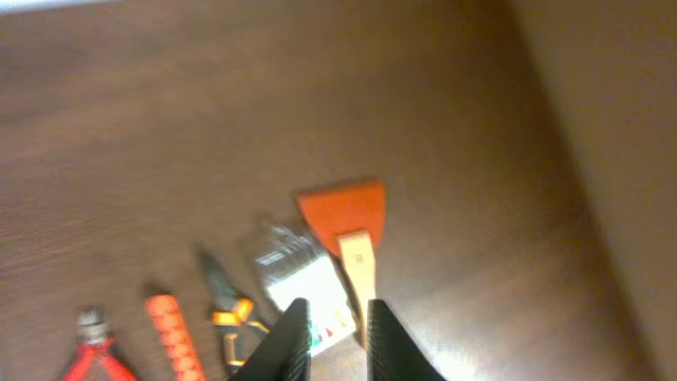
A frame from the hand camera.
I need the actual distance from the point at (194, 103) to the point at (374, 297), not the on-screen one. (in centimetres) 28.1 centimetres
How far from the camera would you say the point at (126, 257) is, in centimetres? 32.5 centimetres
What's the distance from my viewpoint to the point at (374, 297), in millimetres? 363 millimetres
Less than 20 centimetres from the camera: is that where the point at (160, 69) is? no
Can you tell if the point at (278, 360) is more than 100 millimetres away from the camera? no
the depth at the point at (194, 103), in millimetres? 361 millimetres
